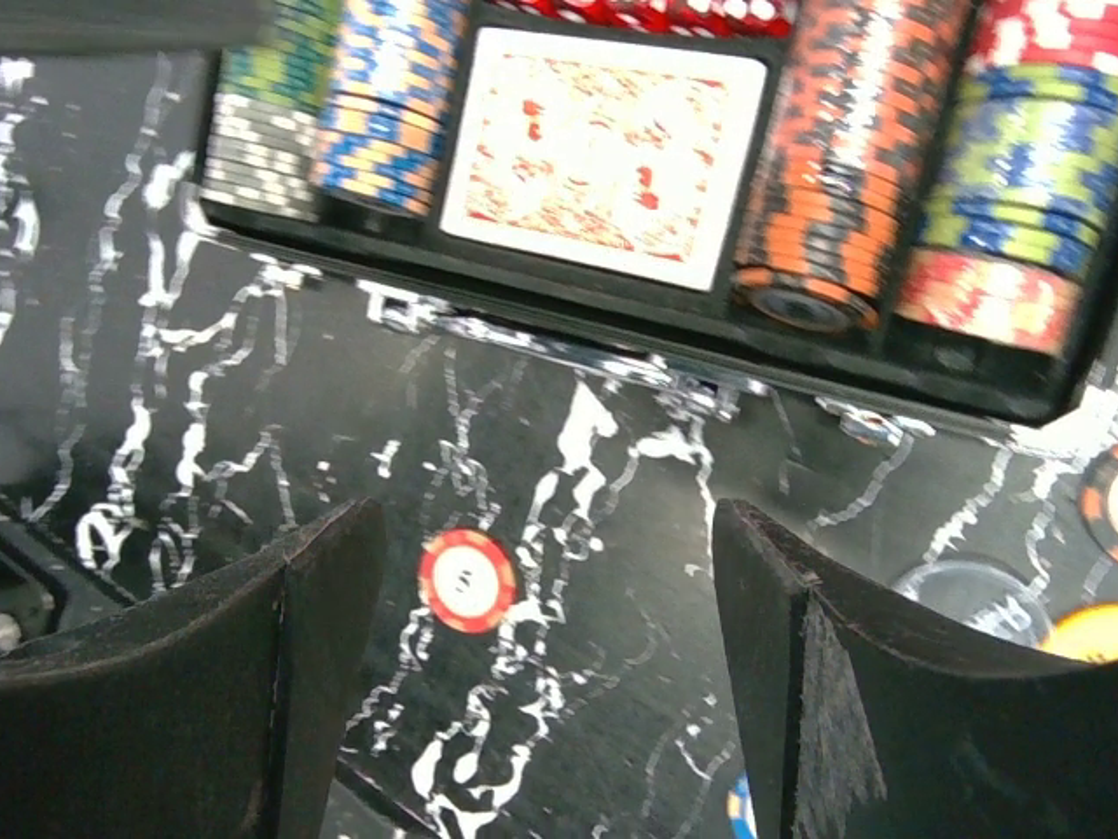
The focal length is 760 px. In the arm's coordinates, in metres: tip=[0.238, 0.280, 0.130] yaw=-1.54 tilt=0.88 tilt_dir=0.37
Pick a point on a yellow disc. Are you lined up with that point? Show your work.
Yellow disc: pixel (1103, 633)
Going straight down, the gripper lands at: (683, 459)
Offset right in the picture ≈ 0.125 m
Offset up in the picture ≈ -0.048 m
Picture right, in the arm's axes = (cos(yaw), sin(yaw)) = (cos(-1.54), sin(-1.54)) = (0.031, -1.000)
Picture up, in the arm's axes = (-sin(yaw), cos(yaw)) = (1.000, 0.031)
Move = offset right × picture right + offset up × picture up = 0.125 × (0.031, -1.000) + (-0.048) × (1.000, 0.031) = (-0.044, -0.126) m
New position = tip + move = (0.238, 0.280) + (-0.044, -0.126) = (0.194, 0.154) m
Distance to move = √((-0.044)² + (-0.126)²) = 0.133 m
Lined up (within 0.02 m)? 0.133 ≥ 0.02, so no
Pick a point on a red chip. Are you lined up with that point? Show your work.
Red chip: pixel (465, 572)
Going straight down, the gripper lands at: (683, 459)
Offset right in the picture ≈ -0.083 m
Offset up in the picture ≈ -0.045 m
Picture right, in the arm's axes = (cos(yaw), sin(yaw)) = (cos(-1.54), sin(-1.54)) = (0.031, -1.000)
Picture up, in the arm's axes = (-sin(yaw), cos(yaw)) = (1.000, 0.031)
Move = offset right × picture right + offset up × picture up = -0.083 × (0.031, -1.000) + (-0.045) × (1.000, 0.031) = (-0.048, 0.082) m
New position = tip + move = (0.238, 0.280) + (-0.048, 0.082) = (0.190, 0.362) m
Distance to move = √((-0.048)² + 0.082²) = 0.095 m
Lined up (within 0.02 m)? 0.095 ≥ 0.02, so no
